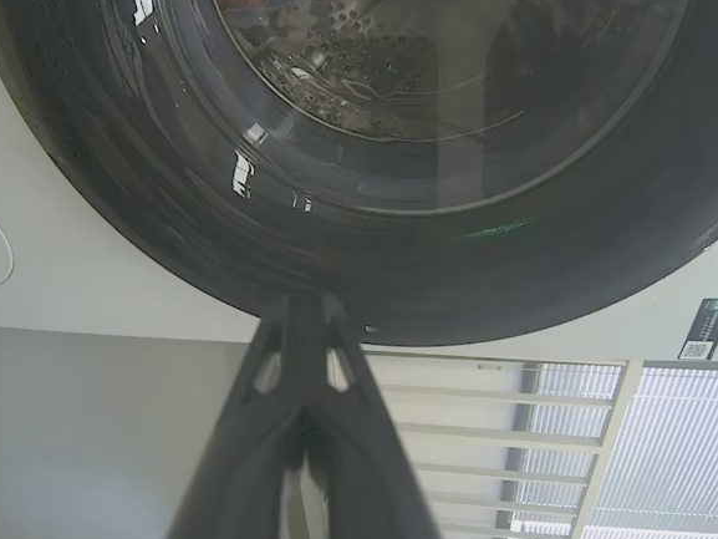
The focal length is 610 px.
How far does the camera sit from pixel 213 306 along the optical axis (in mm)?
495

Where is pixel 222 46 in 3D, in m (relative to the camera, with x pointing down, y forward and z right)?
(-0.148, 0.385, -0.091)

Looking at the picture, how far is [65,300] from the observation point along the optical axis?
0.51 meters

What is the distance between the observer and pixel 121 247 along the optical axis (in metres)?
0.46

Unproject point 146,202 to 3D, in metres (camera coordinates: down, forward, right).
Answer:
(-0.042, 0.374, -0.135)

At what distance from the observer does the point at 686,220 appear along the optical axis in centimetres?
35.9

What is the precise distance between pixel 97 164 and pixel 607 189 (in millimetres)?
310

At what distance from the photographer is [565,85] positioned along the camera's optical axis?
370 mm

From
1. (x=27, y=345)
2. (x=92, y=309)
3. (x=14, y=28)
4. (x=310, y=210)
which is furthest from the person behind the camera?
(x=27, y=345)

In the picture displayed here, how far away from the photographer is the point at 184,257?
39.9cm

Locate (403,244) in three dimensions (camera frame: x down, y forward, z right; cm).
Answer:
(-1.6, 40.3, 2.9)

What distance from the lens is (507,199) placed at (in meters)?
0.39

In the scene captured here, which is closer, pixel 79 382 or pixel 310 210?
pixel 310 210

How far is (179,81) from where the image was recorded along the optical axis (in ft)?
1.19

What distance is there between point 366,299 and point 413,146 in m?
0.11

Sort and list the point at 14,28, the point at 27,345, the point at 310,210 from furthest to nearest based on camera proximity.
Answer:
the point at 27,345
the point at 310,210
the point at 14,28

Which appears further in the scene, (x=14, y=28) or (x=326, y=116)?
(x=326, y=116)

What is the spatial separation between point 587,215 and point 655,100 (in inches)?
3.08

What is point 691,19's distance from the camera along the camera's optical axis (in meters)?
0.31

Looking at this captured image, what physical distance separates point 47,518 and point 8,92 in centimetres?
62.8

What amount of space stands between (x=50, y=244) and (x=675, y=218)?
0.44 metres

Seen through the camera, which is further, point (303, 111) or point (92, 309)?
point (92, 309)

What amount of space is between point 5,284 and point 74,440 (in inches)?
15.90
